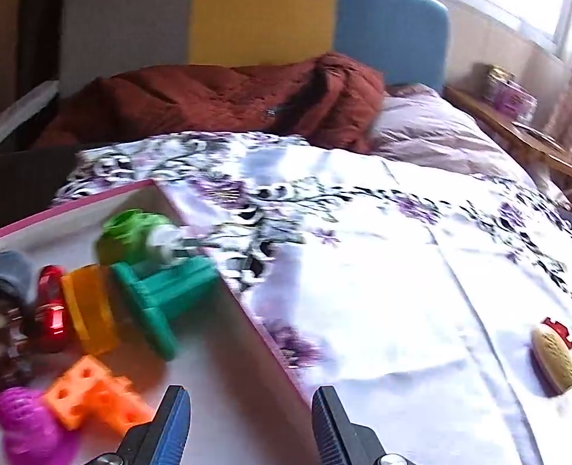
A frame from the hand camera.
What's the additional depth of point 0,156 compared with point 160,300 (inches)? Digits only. 8.4
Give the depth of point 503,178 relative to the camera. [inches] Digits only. 24.4
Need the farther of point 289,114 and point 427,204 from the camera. point 289,114
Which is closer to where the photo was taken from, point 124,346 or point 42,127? point 124,346
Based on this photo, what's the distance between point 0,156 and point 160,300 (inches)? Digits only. 17.8
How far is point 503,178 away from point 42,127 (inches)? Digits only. 46.4
